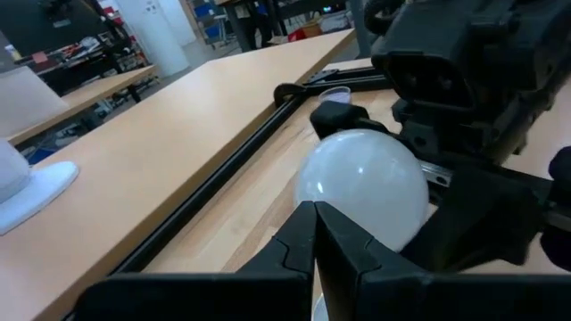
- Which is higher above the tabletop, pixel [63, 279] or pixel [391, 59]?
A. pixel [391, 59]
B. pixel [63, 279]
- A
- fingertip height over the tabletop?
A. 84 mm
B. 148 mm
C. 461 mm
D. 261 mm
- B
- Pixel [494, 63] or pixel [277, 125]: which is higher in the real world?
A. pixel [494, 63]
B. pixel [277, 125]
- A
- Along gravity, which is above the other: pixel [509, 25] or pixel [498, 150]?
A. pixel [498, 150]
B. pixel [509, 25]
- B
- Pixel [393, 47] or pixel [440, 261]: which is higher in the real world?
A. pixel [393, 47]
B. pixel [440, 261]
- A
